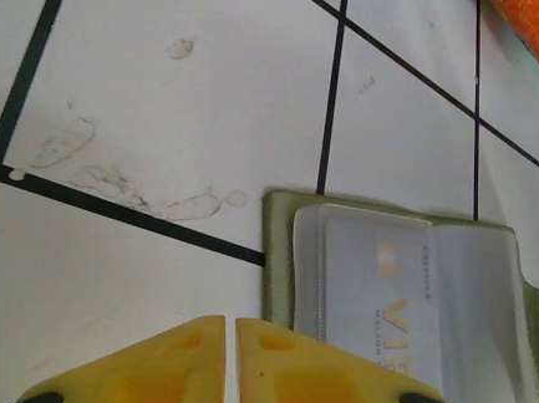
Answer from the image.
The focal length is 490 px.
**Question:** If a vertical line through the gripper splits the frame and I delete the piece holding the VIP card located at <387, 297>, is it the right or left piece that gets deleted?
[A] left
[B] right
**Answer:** [B] right

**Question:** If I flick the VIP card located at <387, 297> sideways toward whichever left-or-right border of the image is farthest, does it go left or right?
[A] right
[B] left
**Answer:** [B] left

